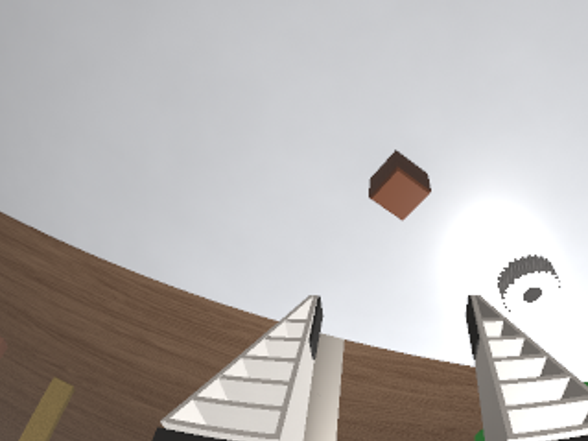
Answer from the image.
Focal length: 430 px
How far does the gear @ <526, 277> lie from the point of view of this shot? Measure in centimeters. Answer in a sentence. Relative to the camera, the gear @ <526, 277> sits at a depth of 22.4 cm.
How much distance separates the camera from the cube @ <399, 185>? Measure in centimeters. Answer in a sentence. Looking through the camera, the cube @ <399, 185> is about 20.1 cm away.
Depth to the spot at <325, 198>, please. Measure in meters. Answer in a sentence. The spot at <325, 198> sits 0.237 m from the camera.
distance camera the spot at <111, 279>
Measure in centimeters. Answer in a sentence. From the viewpoint of this photo, the spot at <111, 279> is 135.2 cm away.
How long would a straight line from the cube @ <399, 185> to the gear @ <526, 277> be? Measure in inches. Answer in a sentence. Between the cube @ <399, 185> and the gear @ <526, 277>, the distance is 4.0 in.
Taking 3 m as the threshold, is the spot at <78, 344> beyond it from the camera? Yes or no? no
